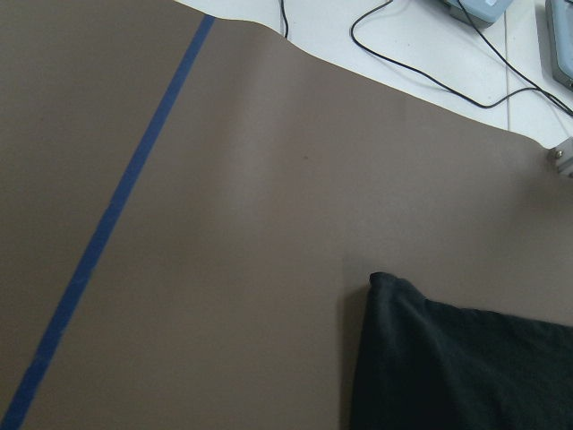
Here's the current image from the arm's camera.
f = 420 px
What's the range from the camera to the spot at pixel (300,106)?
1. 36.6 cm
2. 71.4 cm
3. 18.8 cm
1.
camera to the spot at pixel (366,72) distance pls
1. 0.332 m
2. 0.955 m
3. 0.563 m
3.
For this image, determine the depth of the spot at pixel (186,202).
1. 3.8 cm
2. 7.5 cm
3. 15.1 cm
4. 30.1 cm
4.
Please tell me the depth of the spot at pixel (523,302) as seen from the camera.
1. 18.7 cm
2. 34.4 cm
2.
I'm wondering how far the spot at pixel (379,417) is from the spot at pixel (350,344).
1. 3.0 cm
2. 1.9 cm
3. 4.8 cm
3.
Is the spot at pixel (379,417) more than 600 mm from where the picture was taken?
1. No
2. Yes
1.
